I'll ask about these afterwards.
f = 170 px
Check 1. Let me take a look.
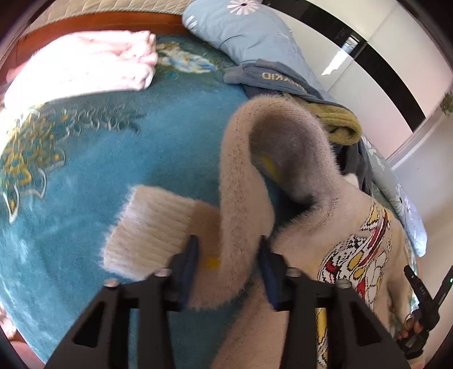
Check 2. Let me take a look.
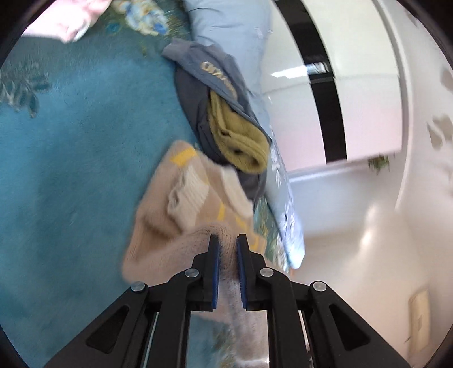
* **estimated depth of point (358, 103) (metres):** 1.241
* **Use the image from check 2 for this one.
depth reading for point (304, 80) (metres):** 1.295
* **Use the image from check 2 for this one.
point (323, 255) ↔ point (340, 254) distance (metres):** 0.271
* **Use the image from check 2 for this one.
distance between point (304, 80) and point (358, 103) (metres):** 0.668
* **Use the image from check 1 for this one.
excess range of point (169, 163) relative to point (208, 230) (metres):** 0.032
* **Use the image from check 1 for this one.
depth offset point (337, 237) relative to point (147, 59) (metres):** -0.055
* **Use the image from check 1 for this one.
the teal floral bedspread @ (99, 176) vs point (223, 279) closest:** point (223, 279)
